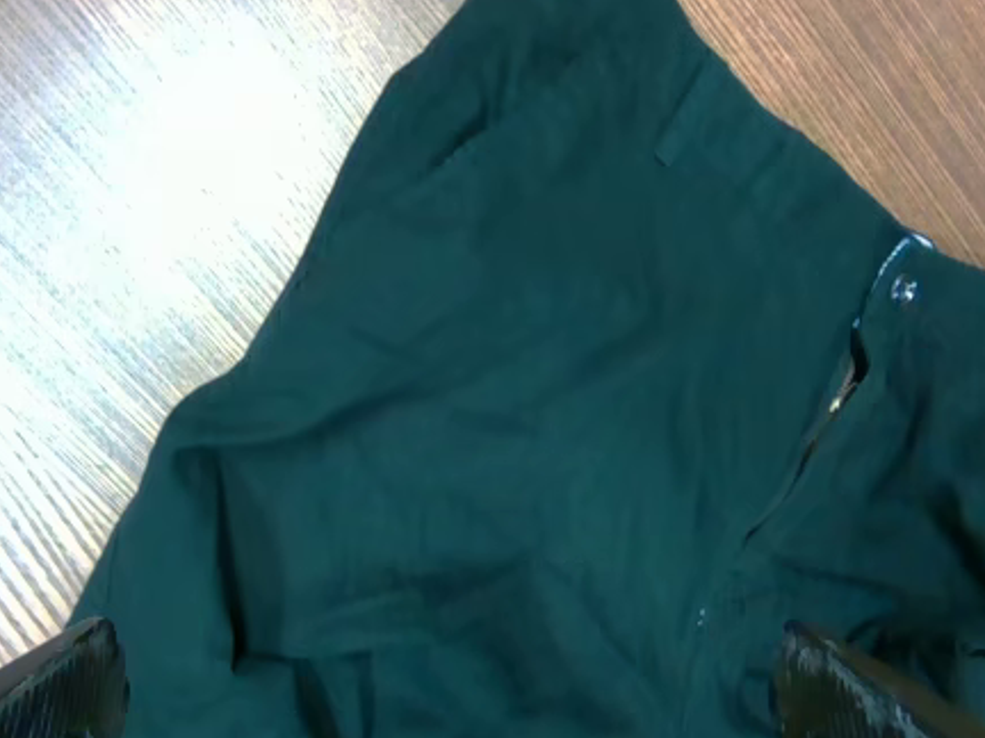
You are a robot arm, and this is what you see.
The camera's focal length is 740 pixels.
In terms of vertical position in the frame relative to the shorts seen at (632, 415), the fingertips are further down.
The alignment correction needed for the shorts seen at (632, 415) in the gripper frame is 7.7 centimetres to the right and 7.7 centimetres down.
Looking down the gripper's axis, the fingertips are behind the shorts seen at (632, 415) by 21.5 centimetres.
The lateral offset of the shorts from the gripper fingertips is 7.7 centimetres to the right.
